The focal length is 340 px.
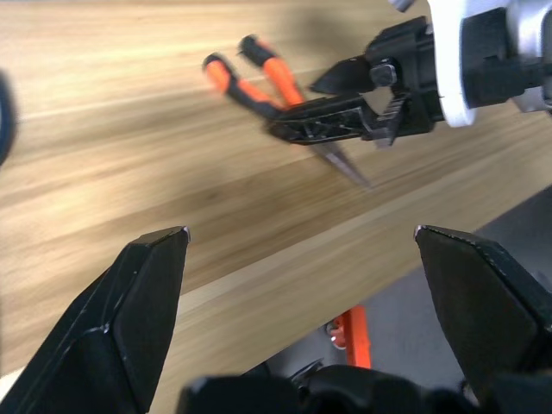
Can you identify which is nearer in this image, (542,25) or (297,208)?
(542,25)

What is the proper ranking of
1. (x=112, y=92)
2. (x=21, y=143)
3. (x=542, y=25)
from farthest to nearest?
(x=112, y=92)
(x=21, y=143)
(x=542, y=25)

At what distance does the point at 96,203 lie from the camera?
20.0cm

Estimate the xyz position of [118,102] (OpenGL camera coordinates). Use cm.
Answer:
(-10.7, 7.4, -23.0)

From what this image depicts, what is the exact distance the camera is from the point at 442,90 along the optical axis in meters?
0.170

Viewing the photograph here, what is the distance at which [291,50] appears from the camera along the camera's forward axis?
1.003ft

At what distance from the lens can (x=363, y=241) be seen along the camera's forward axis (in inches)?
10.00

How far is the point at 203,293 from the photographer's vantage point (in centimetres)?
20.3

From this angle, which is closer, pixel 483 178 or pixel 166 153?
pixel 166 153

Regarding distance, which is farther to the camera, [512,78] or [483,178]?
[483,178]

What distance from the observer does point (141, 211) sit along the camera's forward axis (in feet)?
0.682

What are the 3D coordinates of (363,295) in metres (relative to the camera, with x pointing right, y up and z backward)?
(0.062, -0.060, -0.238)

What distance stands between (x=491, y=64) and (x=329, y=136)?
0.313 ft

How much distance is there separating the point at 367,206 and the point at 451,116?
0.103 metres

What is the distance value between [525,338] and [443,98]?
0.143 metres

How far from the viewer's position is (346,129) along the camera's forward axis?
0.211 metres

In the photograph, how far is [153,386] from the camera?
0.076 metres

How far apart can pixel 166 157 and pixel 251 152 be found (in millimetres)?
60

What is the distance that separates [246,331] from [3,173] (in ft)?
0.547

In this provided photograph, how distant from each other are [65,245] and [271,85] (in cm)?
19.3

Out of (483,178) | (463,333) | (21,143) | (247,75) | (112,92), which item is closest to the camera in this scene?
(463,333)

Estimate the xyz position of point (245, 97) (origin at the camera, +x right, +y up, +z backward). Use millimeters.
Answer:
(-23, 85, -254)

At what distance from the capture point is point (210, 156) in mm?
239
